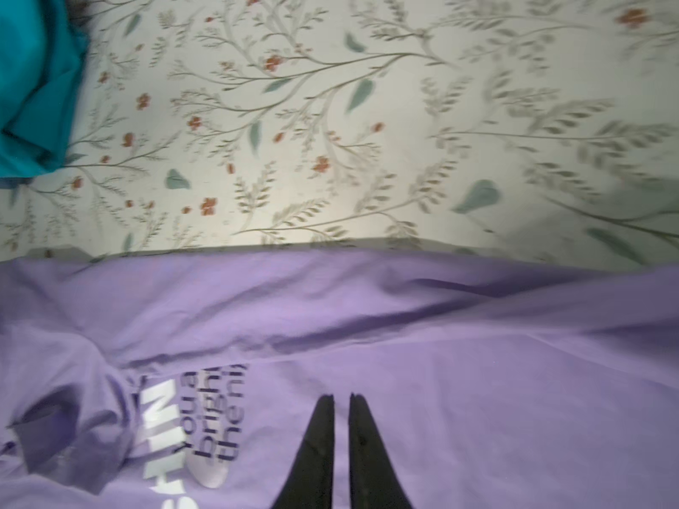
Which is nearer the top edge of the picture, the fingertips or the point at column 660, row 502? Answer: the fingertips
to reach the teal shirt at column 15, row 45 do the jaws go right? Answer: no
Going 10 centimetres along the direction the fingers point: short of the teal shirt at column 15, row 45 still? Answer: yes
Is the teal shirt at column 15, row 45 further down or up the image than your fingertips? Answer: up
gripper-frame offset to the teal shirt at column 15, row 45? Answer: 31.7 centimetres to the left; 12.9 centimetres up; 27.6 centimetres forward
